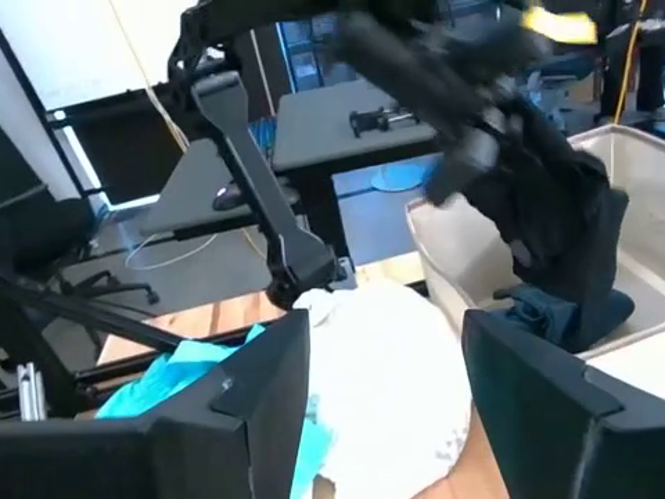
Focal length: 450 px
### depth from camera for the point at [220, 108]
No need to be exact.
Around 0.5 m.

### distance from camera to the point at [363, 222]? No need to be exact.
It's 2.7 m away.

### From where this photo was taken, how far away is the point at [107, 275]? No need to be exact.
2.7 m from the camera.

### I want to know how far the point at [348, 372] is from the camera. No need to be exact.
0.5 m or so.

### which is deeper the point at [347, 155] or the point at [150, 168]
The point at [150, 168] lies farther out.

### How far away from the viewer does the point at [383, 207] sit? No need to be exact.
That's 2.8 m.

### From the point at [348, 372], how far is the point at [347, 155]? No need to be exact.
About 0.5 m, straight-line.

